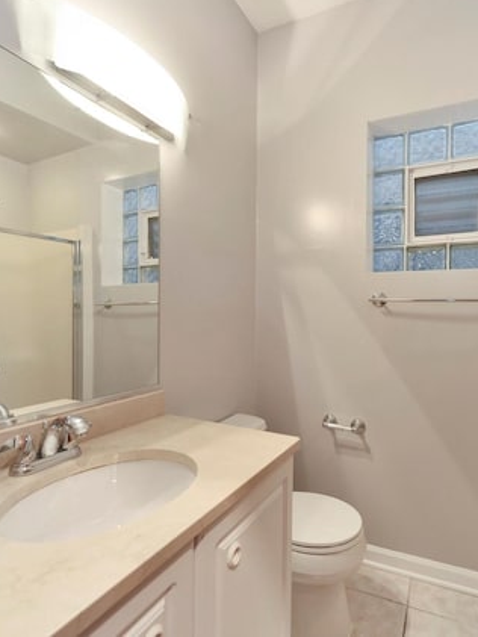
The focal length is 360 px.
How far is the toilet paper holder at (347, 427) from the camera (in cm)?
176.9
